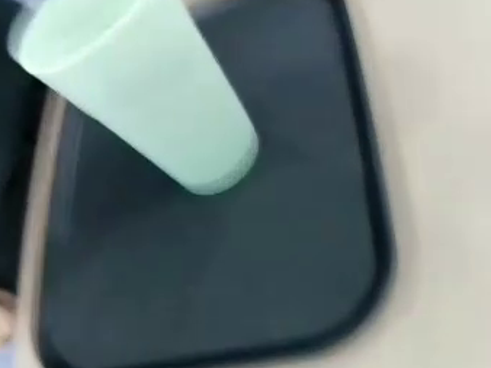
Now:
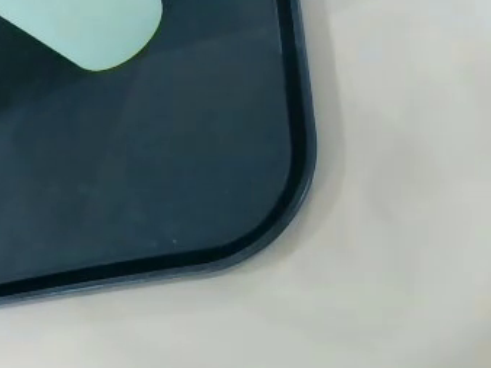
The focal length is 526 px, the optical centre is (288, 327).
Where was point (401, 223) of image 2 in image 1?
[461, 313]
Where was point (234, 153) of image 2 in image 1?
[319, 260]
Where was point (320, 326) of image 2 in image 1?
out of view
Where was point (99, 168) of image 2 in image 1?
[201, 272]
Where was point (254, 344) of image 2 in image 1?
out of view
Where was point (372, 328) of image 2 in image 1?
out of view
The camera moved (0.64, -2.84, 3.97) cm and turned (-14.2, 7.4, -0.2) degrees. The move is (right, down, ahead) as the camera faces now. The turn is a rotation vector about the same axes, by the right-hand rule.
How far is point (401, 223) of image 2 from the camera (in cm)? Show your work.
In image 1: (461, 313)
Lens distortion: too large to triangulate
Depth by eye: about 23.7 cm
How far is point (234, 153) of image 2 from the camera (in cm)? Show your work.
In image 1: (319, 260)
Lens distortion: too large to triangulate
Depth by eye: about 25.3 cm
